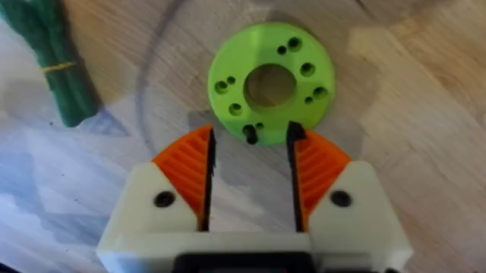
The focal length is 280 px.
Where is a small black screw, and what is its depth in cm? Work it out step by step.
Pixel: (252, 134)
Endpoints: (246, 125), (254, 143)
Span in pixels = √((254 - 246)² + (143 - 125)²) = 20 px
Physical span ≈ 1.5 cm
Depth = focal length × physical span / span in pixels = 280 × 1.5 / 20 = 21.0 cm
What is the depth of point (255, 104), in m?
0.218
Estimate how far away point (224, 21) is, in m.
0.202
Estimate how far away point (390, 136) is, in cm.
23.2
